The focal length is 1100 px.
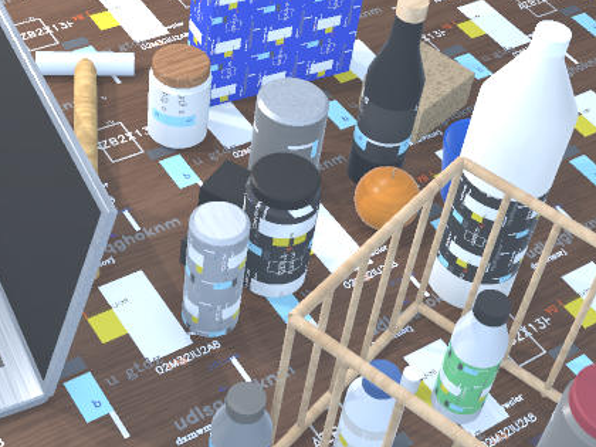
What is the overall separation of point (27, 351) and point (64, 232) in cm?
14.3

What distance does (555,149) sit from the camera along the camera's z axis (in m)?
0.946

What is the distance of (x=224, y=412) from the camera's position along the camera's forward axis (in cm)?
85.2

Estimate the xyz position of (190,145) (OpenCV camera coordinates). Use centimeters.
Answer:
(-11.6, -8.5, 119.7)

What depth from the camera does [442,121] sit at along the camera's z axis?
1.284 metres

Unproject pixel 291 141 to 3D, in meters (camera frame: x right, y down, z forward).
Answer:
(-0.006, -0.083, 1.107)

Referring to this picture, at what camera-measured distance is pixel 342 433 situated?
932mm

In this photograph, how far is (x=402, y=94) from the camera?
1096 mm

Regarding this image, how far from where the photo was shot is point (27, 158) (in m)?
0.948

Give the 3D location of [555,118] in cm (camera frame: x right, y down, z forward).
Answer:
(21.8, -8.9, 92.6)

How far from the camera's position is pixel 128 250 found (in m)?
1.094

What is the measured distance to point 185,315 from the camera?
102.6 cm

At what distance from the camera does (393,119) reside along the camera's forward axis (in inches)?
44.11
